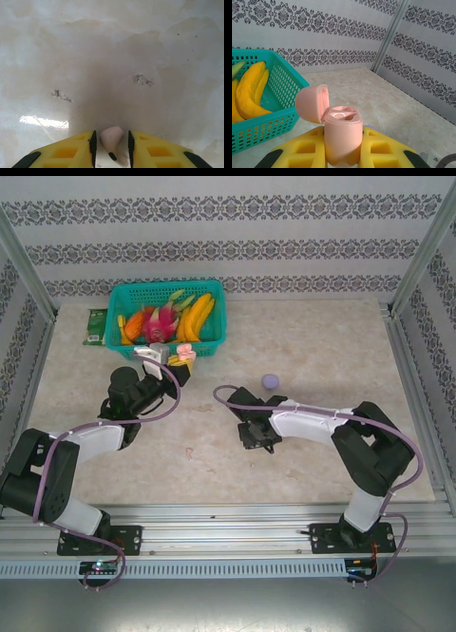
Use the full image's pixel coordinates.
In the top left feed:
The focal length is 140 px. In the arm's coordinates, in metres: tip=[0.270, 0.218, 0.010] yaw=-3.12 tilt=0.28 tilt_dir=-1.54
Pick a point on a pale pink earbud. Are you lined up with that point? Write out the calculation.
Pale pink earbud: pixel (112, 143)
Where the gripper would land: (113, 137)
Offset right in the image ≈ 0.000 m
Offset up in the image ≈ -0.003 m
Image right, in the arm's axes = (cos(yaw), sin(yaw)) = (cos(-3.12), sin(-3.12)) = (-1.000, -0.022)
Image up, in the arm's axes = (-sin(yaw), cos(yaw)) = (0.022, -1.000)
Move = offset right × image right + offset up × image up = 0.000 × (-1.000, -0.022) + (-0.003) × (0.022, -1.000) = (0.000, 0.003) m
New position = tip + move = (0.270, 0.218) + (0.000, 0.003) = (0.270, 0.221) m
Length of the move = √(0.000² + 0.003²) = 0.003 m
Lined up (within 0.02 m)? 0.003 < 0.02, so yes
